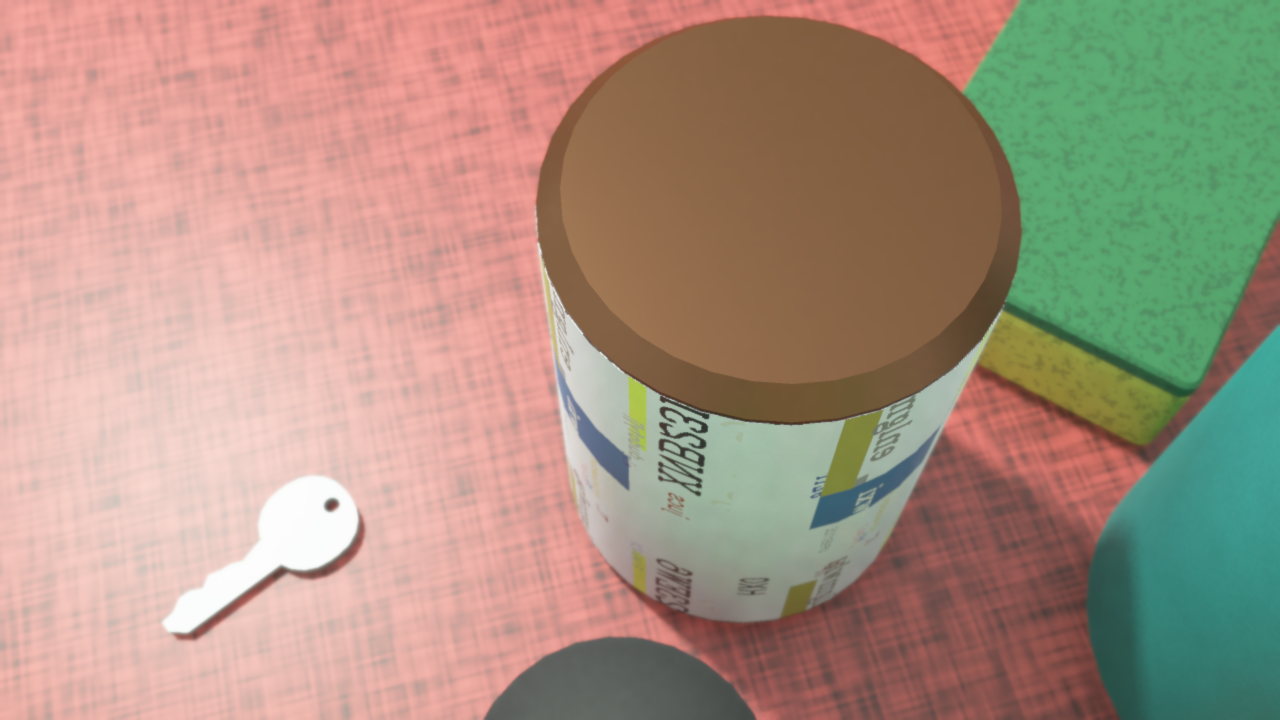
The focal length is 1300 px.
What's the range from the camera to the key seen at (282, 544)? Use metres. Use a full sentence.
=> Seen from the camera, the key seen at (282, 544) lies at a depth of 0.281m.
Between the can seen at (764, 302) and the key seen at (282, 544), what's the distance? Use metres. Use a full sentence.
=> As the crow flies, the can seen at (764, 302) to the key seen at (282, 544) is 0.143m.
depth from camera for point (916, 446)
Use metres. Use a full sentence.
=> From where the picture was taken, point (916, 446) is about 0.211m away.
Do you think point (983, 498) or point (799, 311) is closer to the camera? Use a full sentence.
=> Between point (983, 498) and point (799, 311), the one closer to the camera is point (799, 311).
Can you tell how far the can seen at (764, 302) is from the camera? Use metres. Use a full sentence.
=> The camera sees the can seen at (764, 302) at a depth of 0.186m.
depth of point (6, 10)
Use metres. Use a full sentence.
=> The distance from the camera to point (6, 10) comes out to 0.355m.
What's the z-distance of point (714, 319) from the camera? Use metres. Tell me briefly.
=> By my estimate, point (714, 319) is 0.184m from the camera.
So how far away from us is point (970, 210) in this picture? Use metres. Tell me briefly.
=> Measured from the camera, point (970, 210) is 0.193m away.
